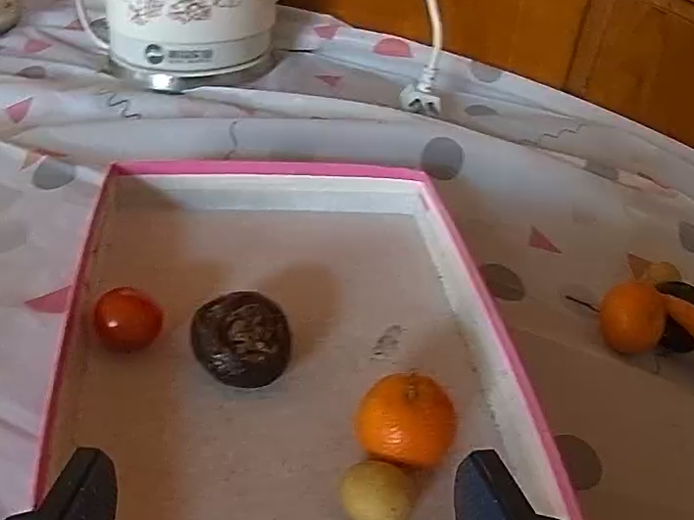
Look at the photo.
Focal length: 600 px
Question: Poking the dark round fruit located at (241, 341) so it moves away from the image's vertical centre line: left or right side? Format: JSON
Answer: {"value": "right"}

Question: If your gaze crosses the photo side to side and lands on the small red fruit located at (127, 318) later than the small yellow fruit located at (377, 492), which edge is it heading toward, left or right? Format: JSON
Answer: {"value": "left"}

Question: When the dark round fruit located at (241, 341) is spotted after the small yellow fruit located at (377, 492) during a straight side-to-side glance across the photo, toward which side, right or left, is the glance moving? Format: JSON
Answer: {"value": "left"}

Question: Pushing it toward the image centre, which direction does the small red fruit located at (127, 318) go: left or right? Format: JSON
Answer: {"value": "right"}

